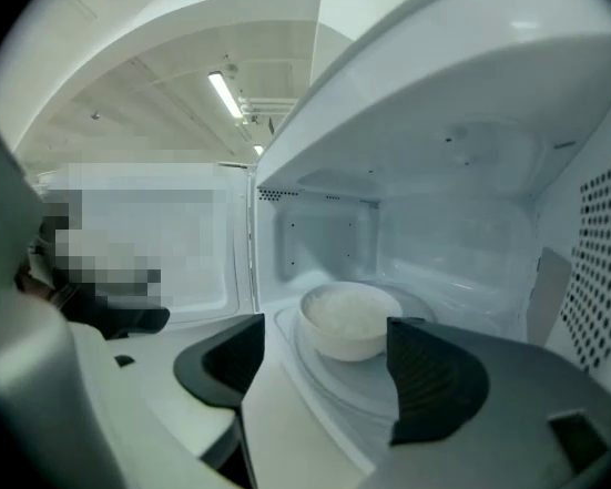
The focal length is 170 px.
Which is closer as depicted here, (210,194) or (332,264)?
(210,194)

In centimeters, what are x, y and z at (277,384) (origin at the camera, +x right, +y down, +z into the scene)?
(-3.4, 15.7, 16.0)

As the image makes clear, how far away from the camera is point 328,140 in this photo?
73 millimetres

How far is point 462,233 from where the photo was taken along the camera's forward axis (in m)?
0.196

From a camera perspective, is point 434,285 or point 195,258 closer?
point 195,258

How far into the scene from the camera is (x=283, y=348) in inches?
6.49

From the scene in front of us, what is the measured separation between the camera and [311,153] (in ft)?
0.304

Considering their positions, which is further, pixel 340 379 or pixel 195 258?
pixel 195 258

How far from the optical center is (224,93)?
5.787 feet

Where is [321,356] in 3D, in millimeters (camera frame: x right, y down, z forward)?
(13, 108, 146)

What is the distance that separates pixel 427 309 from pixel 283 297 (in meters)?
0.216

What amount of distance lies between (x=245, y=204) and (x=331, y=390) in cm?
22.4

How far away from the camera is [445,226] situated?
0.221 m

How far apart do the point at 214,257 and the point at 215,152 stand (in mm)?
4877

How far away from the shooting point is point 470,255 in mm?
188

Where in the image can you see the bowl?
[350,317]

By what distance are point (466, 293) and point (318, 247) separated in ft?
0.854

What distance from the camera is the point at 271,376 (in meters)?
0.171
